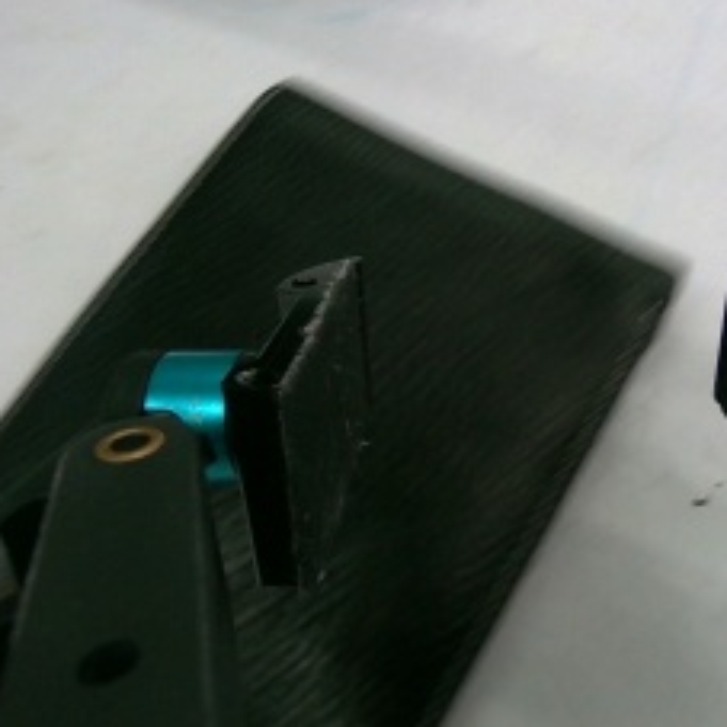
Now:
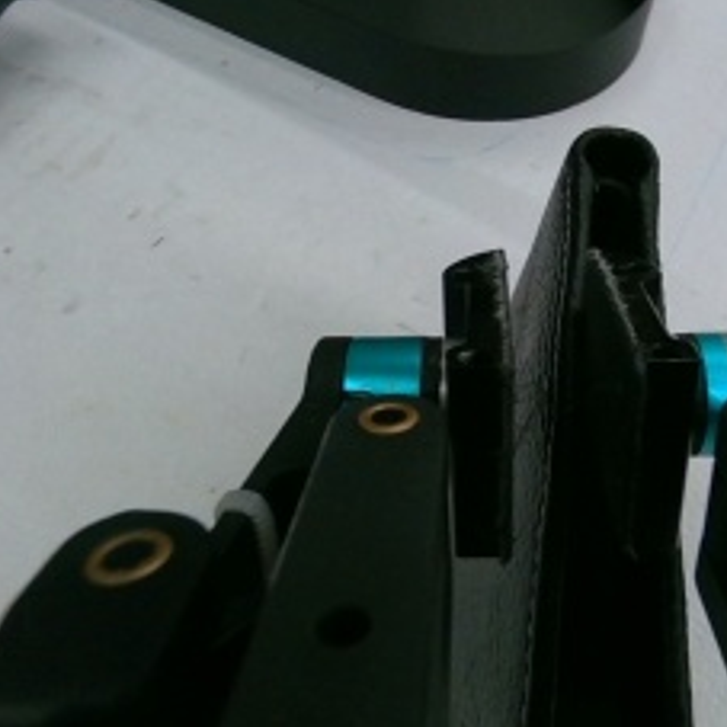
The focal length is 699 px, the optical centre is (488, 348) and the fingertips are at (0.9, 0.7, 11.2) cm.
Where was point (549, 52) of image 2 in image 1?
out of view
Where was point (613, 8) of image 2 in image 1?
out of view
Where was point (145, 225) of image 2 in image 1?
out of view
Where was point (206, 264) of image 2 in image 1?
[50, 212]
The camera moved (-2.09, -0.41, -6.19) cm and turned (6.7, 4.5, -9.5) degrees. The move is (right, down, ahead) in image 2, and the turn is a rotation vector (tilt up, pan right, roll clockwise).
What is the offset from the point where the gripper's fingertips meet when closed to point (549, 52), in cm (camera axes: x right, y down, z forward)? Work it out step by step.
Match in image 1: out of view, so can't triangulate
Depth ≈ 24.3 cm
Right of the camera = (x − centre x) × depth ÷ focal length = (549 − 488) × 24.3 ÷ 699 = 2.1 cm
Down from the camera = (y − centre y) × depth ÷ focal length = (52 − 348) × 24.3 ÷ 699 = -10.3 cm
Offset = (right, down, depth) − fingertips = (2.1, -10.3, 24.3) − (0.9, 0.7, 11.2) = (1.2, -11.0, 13.1) cm
Between the fingers? no
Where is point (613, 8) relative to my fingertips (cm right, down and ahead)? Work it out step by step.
Match in image 1: out of view, so can't triangulate
Depth ≈ 29.9 cm
Right of the camera ≈ 5.4 cm
Down from the camera ≈ -14.7 cm
Offset = (right, down, depth) − fingertips = (5.4, -14.7, 29.9) − (0.9, 0.7, 11.2) = (4.5, -15.4, 18.7) cm
Between the fingers? no
